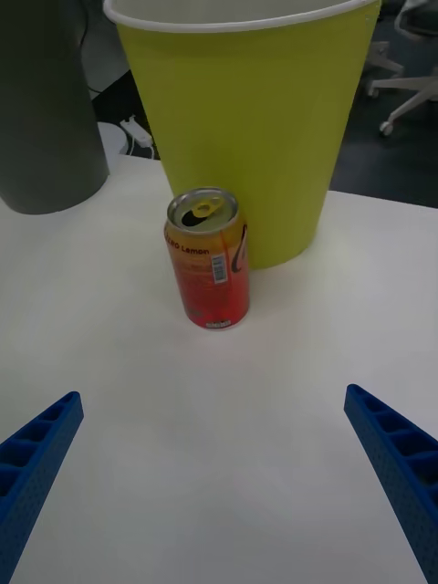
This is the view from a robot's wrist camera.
(1) How long is the can at its longest point? Answer in a sentence.
Solution: The actual length of the can is close to 125 millimetres.
(2) What depth does the camera see the green bin at? Answer in a sentence.
Solution: The camera is separated from the green bin by 248 millimetres.
(3) Find the true width of the can. Answer in a sentence.
Solution: The span of the can from edge to edge is 60 millimetres.
